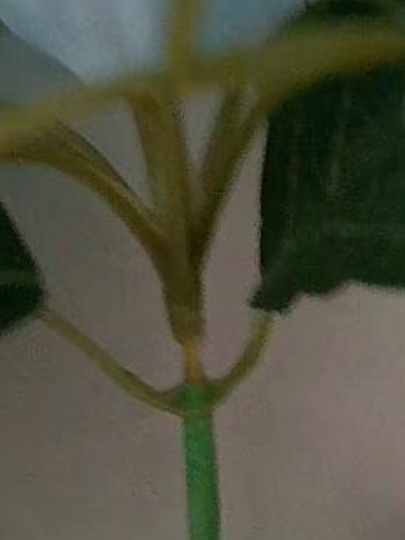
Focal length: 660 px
Question: camera to point x=59, y=239 distance pls
Answer: 91 mm

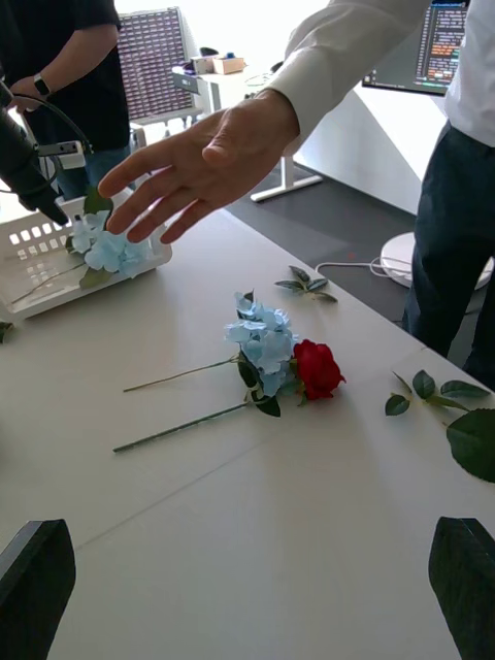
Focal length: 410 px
Question: camera to point x=269, y=500 distance pls
Answer: 490 mm

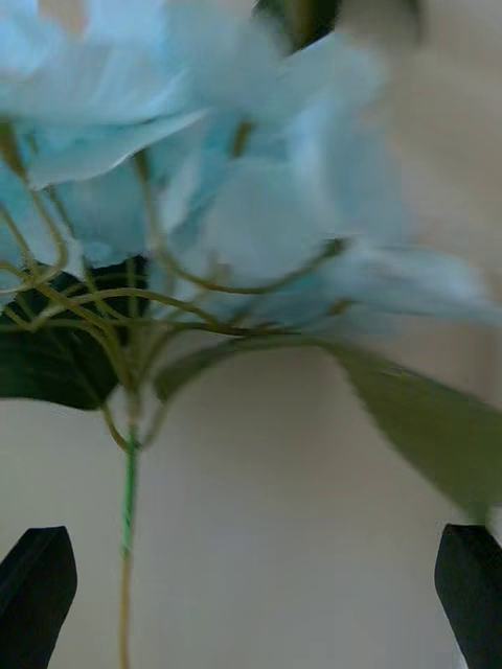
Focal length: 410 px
Question: camera to point x=403, y=625 distance pls
Answer: 155 mm

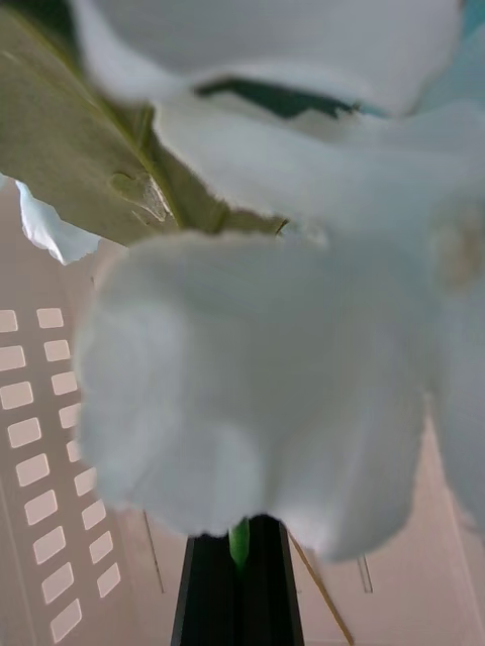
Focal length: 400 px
Question: camera to point x=98, y=589 distance pls
Answer: 290 mm

